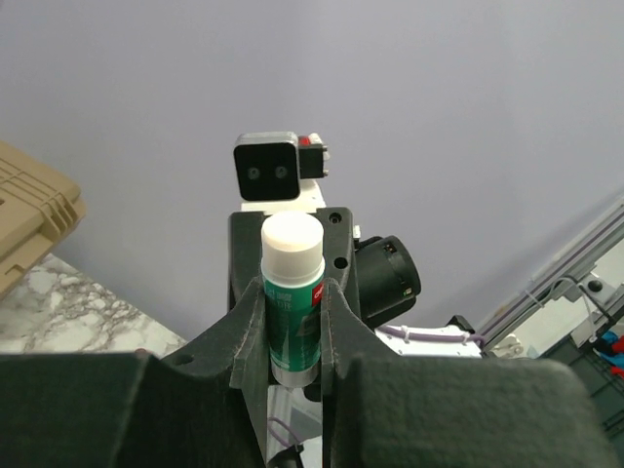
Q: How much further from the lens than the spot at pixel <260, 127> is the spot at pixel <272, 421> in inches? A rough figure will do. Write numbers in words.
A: Four inches
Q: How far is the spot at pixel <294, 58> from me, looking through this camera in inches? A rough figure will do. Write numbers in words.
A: Twenty-four inches
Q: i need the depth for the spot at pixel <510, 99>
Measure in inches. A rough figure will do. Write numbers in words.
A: Twenty-four inches
